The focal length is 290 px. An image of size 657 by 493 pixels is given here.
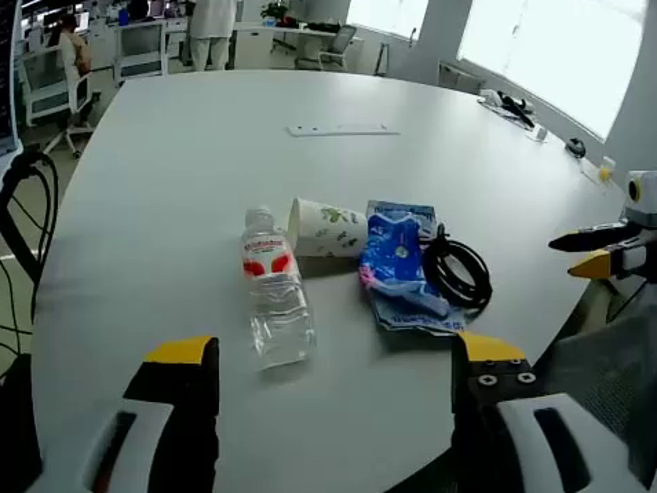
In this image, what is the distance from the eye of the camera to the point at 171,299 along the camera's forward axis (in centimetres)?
26.7

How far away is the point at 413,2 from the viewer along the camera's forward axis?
256.0 centimetres

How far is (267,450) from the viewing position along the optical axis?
190 mm

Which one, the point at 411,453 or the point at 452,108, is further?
the point at 452,108

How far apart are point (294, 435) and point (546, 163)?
3.854ft

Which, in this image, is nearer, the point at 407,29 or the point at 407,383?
the point at 407,383

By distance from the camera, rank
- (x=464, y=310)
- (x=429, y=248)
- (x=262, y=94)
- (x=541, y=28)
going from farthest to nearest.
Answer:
1. (x=541, y=28)
2. (x=262, y=94)
3. (x=429, y=248)
4. (x=464, y=310)

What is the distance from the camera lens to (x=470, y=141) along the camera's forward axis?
0.77 meters

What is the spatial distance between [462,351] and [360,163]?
1.550 ft

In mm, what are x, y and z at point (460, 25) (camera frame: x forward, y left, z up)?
(2144, -1391, 2263)

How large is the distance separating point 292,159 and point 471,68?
2848mm

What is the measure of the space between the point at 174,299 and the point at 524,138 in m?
1.38

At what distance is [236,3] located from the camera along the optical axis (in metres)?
1.81

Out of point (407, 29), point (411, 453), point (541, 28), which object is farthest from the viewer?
point (407, 29)

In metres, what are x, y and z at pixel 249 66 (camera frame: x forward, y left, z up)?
(2.651, 0.880, 1.932)

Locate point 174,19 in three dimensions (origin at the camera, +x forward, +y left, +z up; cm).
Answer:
(192.4, 158.4, 218.6)

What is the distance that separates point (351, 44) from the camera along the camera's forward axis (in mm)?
3099

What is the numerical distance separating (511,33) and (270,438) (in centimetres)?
314.9

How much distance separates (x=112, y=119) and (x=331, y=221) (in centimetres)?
62.5

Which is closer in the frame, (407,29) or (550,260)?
(550,260)

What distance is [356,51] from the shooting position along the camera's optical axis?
3234mm

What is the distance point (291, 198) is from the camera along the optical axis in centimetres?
41.5

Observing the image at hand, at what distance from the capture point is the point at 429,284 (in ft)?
1.07
